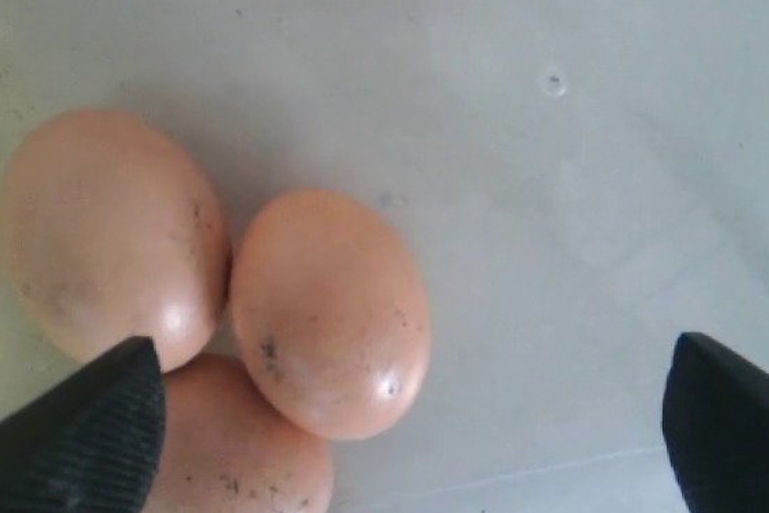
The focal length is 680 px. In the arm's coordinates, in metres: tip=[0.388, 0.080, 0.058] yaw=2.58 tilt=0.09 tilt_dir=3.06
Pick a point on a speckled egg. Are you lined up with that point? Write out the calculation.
Speckled egg: at (329, 314)
Spot straight below the gripper: (411, 341)
Offset right in the picture ~ -0.015 m
Offset up in the picture ~ 0.006 m
Picture right, in the arm's axes = (cos(yaw), sin(yaw)) = (cos(2.58), sin(2.58)) = (-0.846, 0.533)
Picture up, in the arm's axes = (-sin(yaw), cos(yaw)) = (-0.533, -0.846)
Move = offset right * picture right + offset up * picture up = -0.015 * (-0.846, 0.533) + 0.006 * (-0.533, -0.846) = (0.009, -0.013) m
Goal = tip + move = (0.388, 0.080) + (0.009, -0.013) = (0.397, 0.067) m
Length of the move = sqrt(0.009**2 + (-0.013)**2) = 0.016 m
Lined up (within 0.02 m)? 0.016 < 0.02, so yes
